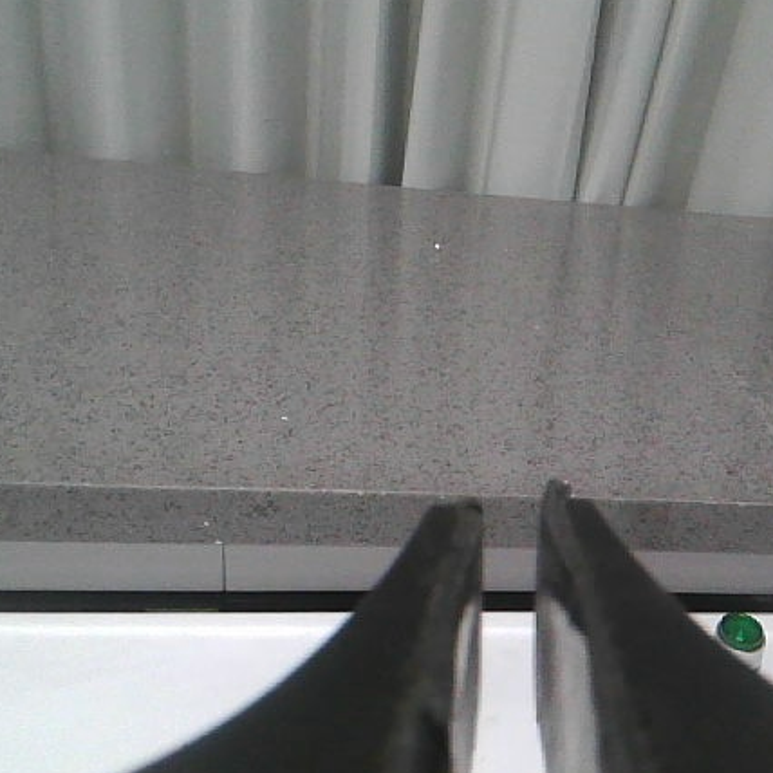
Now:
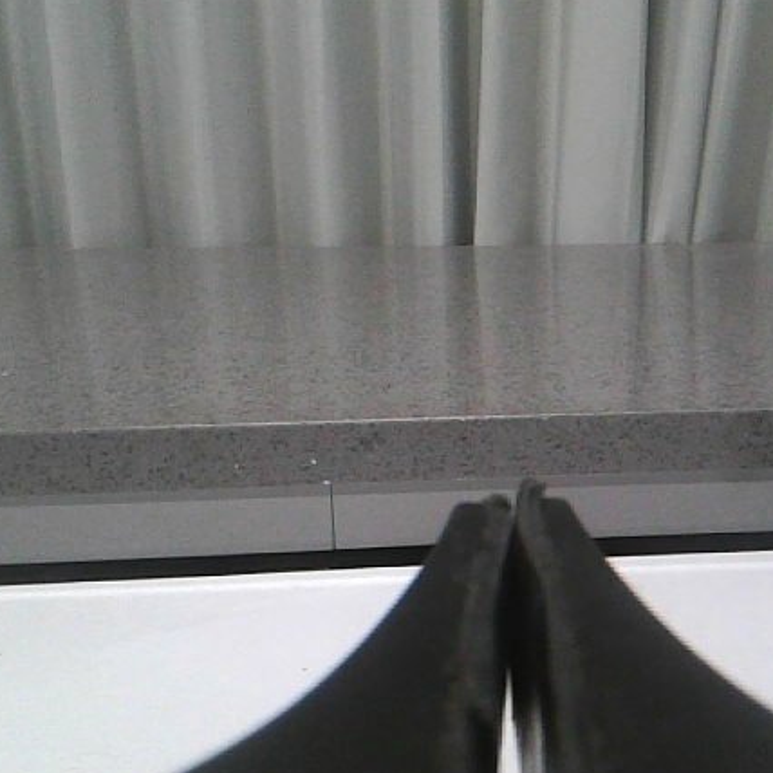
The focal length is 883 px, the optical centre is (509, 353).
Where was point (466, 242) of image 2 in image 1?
[394, 181]
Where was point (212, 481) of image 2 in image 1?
[101, 535]
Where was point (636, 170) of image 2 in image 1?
[576, 126]
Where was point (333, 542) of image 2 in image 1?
[223, 584]
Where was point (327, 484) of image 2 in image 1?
[219, 544]
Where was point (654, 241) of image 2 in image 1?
[586, 200]
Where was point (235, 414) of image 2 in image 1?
[127, 469]
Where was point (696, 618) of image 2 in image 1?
hidden
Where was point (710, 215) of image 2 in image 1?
[645, 180]
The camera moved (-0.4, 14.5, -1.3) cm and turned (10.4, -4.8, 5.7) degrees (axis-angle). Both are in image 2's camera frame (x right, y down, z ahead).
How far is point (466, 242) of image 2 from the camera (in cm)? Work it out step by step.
In image 1: (394, 181)
Lens distortion: small
With the camera's turn undone = (394, 181) rotated by (-10.4, 4.8, -5.7) degrees = (462, 352)
Disparity in y = 352 − 242 = 110 px
Pixels from centre = 352 − 353 = -1 px
Depth = (focal length × move down − pixels from centre × move ahead) ÷ disparity = (883 × 14.5 − (-1) × (-1.3)) ÷ 110 = (12803.5 − 1.3) ÷ 110 = 12802.2 ÷ 110 = 116.4 cm
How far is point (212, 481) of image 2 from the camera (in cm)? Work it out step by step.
In image 1: (101, 535)
Lens distortion: small
With the camera's turn undone = (101, 535) rotated by (-10.4, 4.8, -5.7) degrees = (195, 739)
Disparity in y = 739 − 481 = 258 px
Pixels from centre = 739 − 353 = 386 px
Depth = (focal length × move down − pixels from centre × move ahead) ÷ disparity = (883 × 14.5 − 386 × (-1.3)) ÷ 258 = (12803.5 − (-501.8)) ÷ 258 = 13305.3 ÷ 258 = 51.6 cm
